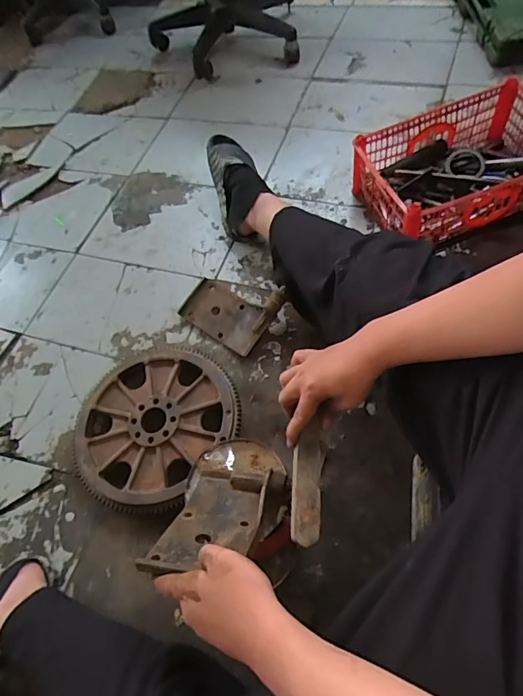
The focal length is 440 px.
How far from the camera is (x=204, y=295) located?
0.96 meters

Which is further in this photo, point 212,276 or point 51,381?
point 212,276

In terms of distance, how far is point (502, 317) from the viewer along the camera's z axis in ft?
1.48

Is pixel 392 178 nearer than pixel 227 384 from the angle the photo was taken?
No

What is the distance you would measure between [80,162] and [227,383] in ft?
2.75

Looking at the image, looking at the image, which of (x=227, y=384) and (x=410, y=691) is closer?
(x=410, y=691)

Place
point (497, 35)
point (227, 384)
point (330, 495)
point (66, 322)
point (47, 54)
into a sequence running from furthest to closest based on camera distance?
point (47, 54) > point (497, 35) > point (66, 322) > point (227, 384) > point (330, 495)

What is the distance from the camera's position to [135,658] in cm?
50.7

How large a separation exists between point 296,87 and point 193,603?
1.30m

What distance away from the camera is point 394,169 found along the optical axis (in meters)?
1.01

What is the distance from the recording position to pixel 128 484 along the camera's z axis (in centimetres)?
74.9

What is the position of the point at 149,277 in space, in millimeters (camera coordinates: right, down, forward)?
(-260, -162, 1023)

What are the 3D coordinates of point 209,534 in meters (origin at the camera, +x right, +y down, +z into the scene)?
(-0.062, 0.225, 0.534)

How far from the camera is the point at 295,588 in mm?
677

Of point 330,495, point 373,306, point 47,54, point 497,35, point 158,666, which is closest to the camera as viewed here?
point 158,666

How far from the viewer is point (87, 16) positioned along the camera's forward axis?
60.21 inches

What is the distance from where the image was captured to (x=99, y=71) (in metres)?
1.47

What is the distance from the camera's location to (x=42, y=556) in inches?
28.11

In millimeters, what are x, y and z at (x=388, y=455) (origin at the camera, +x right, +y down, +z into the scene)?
(221, 187, 769)

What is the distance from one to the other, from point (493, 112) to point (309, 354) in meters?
0.80

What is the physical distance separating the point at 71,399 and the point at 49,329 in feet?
0.60

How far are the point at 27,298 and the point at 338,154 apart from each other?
82.9 centimetres

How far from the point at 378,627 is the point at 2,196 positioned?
1311 millimetres
